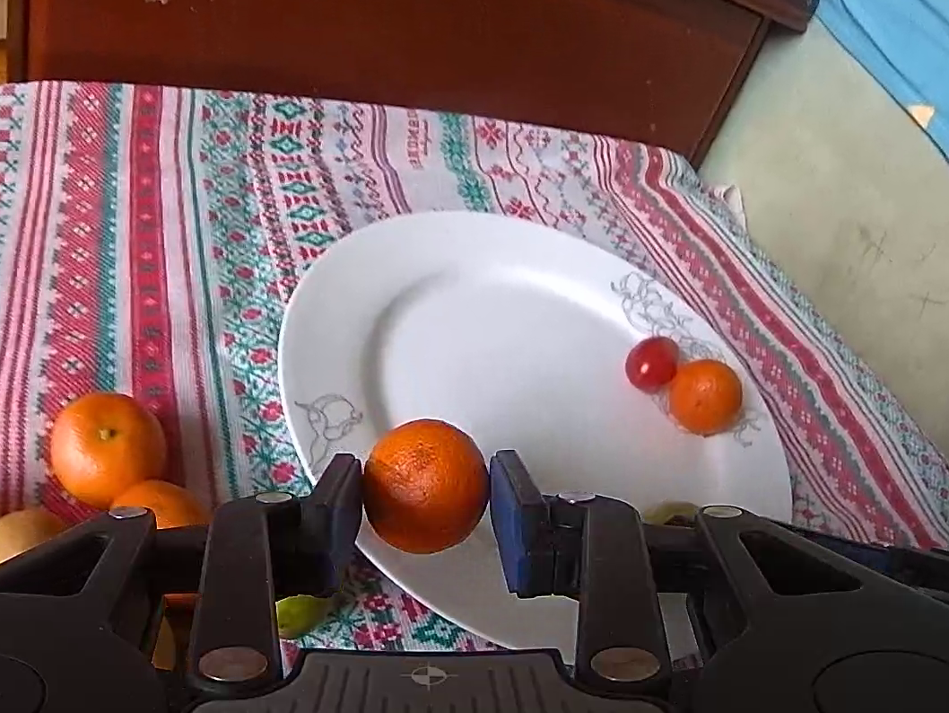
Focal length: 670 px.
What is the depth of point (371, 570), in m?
0.18
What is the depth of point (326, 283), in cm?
24.0
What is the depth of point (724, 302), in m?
0.35
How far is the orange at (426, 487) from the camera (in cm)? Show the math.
Real size ≈ 3.1 cm
Endpoints: (426, 419), (426, 553)
Apparent size = 553 - 419 = 134 px
Distance = focal length × real size / apparent size = 670 × 3.1 / 134 = 15.5 cm
